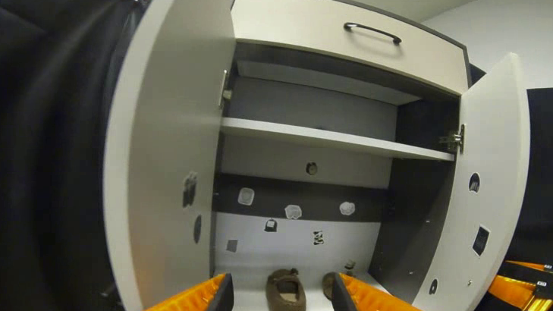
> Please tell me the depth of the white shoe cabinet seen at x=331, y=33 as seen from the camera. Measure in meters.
Around 0.363 meters.
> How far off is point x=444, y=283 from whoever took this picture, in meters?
Around 0.340 meters.
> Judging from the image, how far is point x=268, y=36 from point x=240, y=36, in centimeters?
Around 4.5 centimeters.
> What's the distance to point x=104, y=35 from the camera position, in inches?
Around 19.5 inches.
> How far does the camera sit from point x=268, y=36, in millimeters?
Around 353 millimeters.
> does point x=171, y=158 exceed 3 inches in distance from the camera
Yes.
